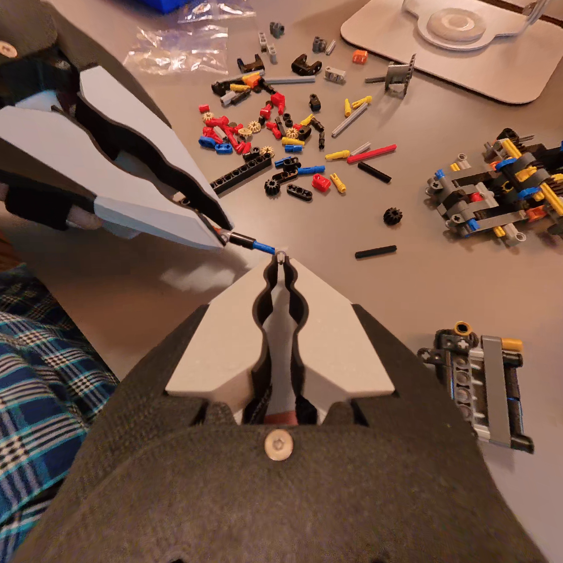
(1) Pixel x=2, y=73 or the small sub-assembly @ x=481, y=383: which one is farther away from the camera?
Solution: The small sub-assembly @ x=481, y=383
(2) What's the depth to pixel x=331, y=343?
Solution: 7.8 cm
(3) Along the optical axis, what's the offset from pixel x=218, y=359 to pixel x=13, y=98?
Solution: 2.5 cm
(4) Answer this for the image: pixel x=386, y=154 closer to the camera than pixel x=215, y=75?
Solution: Yes
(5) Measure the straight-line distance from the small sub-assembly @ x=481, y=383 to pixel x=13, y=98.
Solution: 25.8 cm
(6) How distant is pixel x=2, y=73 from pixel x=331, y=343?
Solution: 16.7 cm
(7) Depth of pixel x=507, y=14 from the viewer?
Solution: 28.8 cm
